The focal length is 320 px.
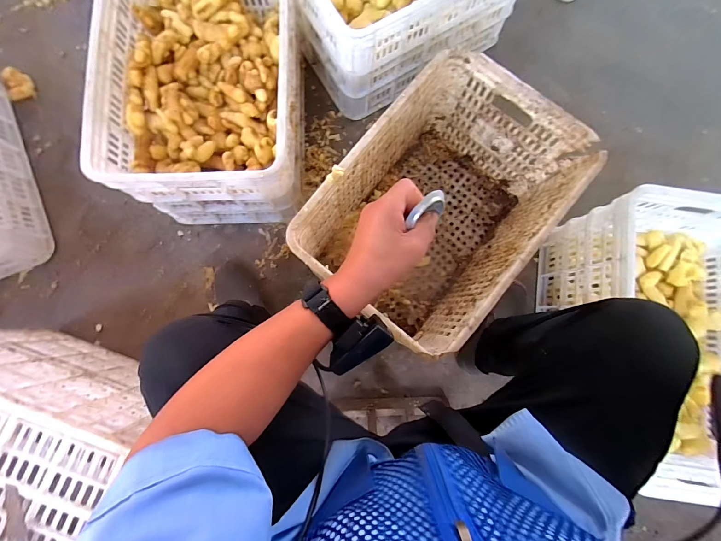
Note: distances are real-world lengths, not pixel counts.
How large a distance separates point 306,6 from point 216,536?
3.049 ft

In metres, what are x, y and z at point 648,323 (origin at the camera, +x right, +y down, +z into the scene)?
(0.342, 0.063, 0.380)

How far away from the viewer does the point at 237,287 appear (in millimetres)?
770

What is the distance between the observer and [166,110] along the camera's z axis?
65.6 centimetres

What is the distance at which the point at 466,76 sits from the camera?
65.4 cm

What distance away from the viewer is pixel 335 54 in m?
0.720

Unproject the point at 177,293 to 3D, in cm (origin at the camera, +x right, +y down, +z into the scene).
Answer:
(-46.5, 5.9, 81.2)

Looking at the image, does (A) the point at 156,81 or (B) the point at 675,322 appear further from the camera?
(A) the point at 156,81

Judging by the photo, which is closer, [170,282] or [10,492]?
[10,492]

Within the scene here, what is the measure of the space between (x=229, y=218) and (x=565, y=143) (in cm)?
78.2

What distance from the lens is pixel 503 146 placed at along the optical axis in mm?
736

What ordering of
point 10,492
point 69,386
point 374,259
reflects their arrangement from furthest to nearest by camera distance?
point 69,386
point 10,492
point 374,259

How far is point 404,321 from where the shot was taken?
815 mm

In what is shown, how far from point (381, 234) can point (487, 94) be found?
529 mm

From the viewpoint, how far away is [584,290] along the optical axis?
0.691m

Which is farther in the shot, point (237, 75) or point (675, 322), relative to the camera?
point (237, 75)

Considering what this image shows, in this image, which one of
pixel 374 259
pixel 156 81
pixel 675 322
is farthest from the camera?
pixel 156 81

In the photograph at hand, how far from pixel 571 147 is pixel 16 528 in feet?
3.502

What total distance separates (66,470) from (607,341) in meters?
0.758

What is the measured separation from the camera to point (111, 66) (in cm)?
62.5

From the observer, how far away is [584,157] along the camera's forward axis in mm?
619

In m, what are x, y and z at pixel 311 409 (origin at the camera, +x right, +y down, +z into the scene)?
(-0.064, 0.181, 0.414)

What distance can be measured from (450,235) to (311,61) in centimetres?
62.7
